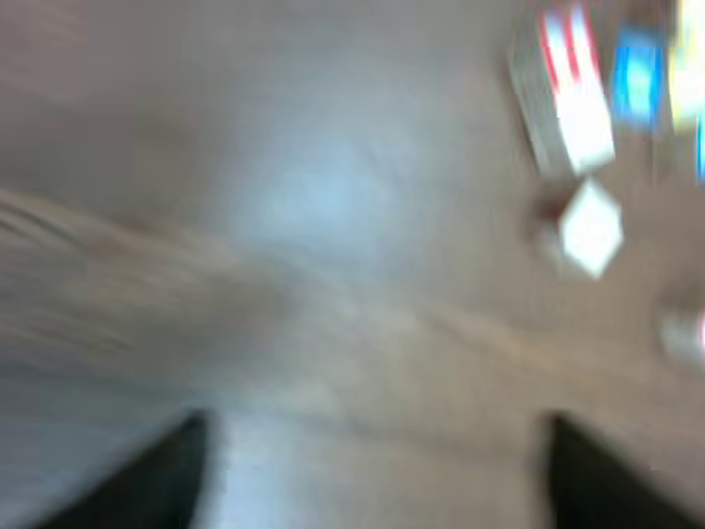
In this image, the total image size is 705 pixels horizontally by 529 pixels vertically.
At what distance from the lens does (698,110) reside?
0.261 meters

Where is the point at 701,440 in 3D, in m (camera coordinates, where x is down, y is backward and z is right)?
(0.127, -0.332, 0.253)

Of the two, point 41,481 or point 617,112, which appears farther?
point 617,112

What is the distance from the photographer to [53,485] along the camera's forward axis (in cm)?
22.2

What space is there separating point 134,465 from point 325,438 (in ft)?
0.644

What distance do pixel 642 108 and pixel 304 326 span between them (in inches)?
8.43

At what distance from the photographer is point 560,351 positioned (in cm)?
29.0

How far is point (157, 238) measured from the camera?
223mm

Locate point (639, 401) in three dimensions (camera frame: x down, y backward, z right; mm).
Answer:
(93, -312, 194)

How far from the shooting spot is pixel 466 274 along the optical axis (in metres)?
0.267

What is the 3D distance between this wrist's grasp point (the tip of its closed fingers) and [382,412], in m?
0.175

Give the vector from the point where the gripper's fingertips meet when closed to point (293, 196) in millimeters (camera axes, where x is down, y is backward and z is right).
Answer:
(-68, -142, -32)

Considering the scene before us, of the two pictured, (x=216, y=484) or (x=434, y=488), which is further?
(x=434, y=488)

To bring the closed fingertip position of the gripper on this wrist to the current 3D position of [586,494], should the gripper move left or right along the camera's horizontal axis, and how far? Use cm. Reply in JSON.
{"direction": "right", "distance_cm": 3.5}

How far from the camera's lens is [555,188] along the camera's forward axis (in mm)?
277

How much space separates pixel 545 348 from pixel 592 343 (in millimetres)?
36

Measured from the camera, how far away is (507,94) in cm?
26.2

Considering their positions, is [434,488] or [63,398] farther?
[434,488]

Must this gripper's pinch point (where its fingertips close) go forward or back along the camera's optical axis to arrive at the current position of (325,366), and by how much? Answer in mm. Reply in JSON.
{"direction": "forward", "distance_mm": 156}

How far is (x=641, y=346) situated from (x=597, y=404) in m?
0.050

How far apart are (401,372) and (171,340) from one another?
121 millimetres

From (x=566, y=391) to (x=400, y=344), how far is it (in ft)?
0.392

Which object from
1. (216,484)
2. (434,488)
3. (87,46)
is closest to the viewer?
(87,46)

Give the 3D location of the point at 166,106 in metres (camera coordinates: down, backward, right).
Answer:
(-0.071, -0.218, -0.084)

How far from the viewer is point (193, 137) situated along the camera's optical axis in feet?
0.728

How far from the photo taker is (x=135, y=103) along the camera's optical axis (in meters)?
0.214

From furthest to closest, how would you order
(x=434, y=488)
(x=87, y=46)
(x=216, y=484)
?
1. (x=434, y=488)
2. (x=216, y=484)
3. (x=87, y=46)
